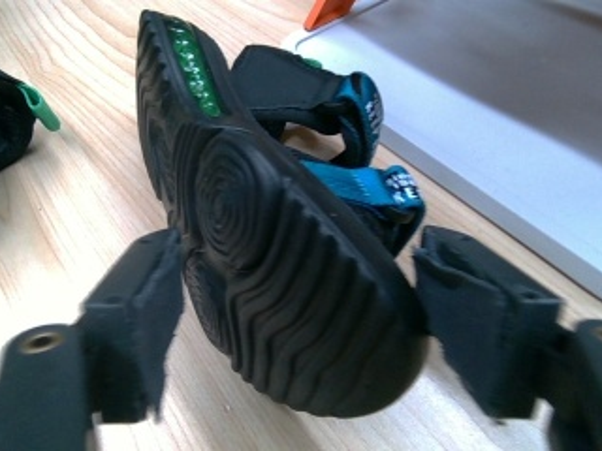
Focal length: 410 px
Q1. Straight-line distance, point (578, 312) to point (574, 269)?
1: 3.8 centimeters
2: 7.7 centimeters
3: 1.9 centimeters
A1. 3

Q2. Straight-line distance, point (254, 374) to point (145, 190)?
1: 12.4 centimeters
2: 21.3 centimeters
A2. 1

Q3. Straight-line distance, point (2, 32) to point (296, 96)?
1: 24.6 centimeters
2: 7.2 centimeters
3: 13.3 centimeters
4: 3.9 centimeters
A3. 1

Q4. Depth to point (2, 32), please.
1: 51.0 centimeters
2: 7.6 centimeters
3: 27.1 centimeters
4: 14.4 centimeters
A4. 3

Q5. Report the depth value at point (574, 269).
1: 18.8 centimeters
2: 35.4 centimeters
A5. 1

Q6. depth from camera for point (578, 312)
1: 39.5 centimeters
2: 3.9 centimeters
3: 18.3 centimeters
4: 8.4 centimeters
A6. 3

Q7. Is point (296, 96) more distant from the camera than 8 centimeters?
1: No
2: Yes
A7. 2

